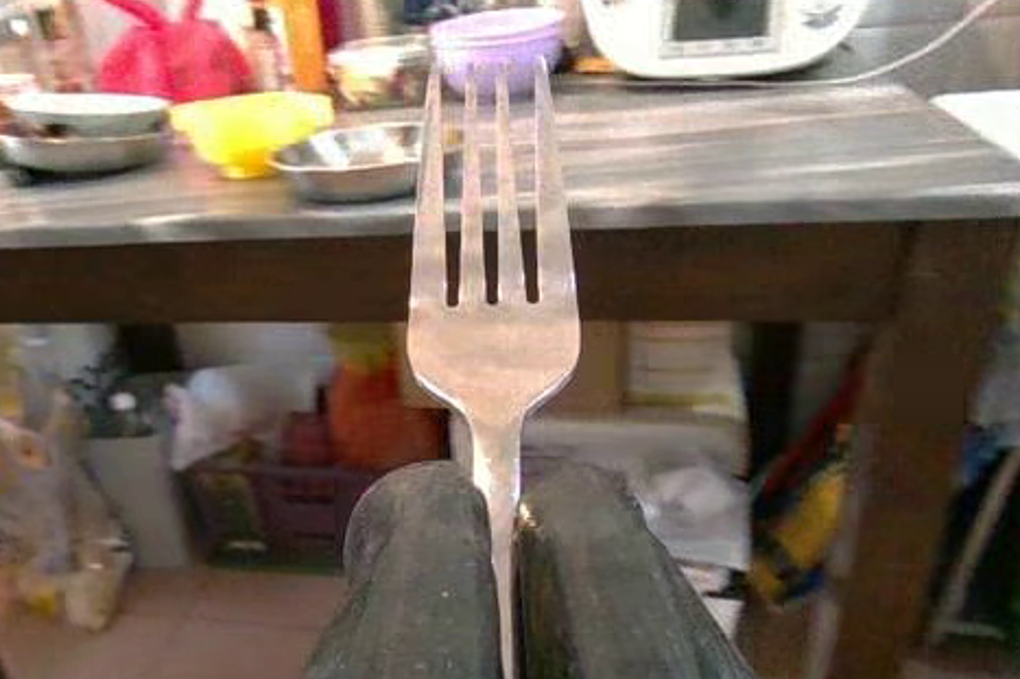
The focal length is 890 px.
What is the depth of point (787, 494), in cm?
112.2
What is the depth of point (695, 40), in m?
0.891
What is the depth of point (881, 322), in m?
0.628
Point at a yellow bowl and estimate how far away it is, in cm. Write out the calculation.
Location: (236, 132)
Edge pixels: (193, 143), (328, 126)
Apparent size = √((328 − 193)² + (143 − 126)²) = 136 px
Real size ≈ 11.6 cm
Distance from the camera = focal length × real size ÷ apparent size = 890 × 11.6 ÷ 136 = 75.9 cm
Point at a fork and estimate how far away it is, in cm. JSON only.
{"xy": [499, 350], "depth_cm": 12.0}
